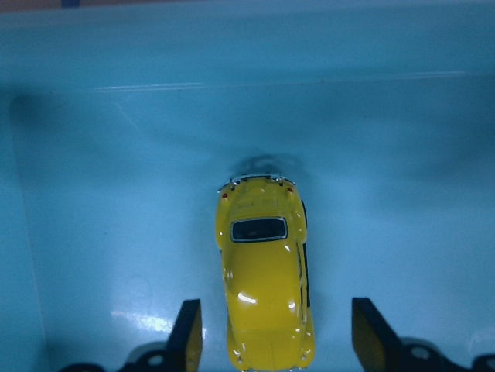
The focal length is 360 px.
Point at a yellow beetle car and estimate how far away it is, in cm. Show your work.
Location: (260, 228)
Edge pixels: (223, 275), (306, 269)
Apparent size = sqrt((306 - 223)**2 + (275 - 269)**2) = 83 px
Actual size ~ 3.9 cm
Distance = focal length * actual size / apparent size = 360 * 3.9 / 83 = 16.9 cm
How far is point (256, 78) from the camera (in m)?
0.18
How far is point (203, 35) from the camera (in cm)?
13.0
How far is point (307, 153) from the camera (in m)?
0.19
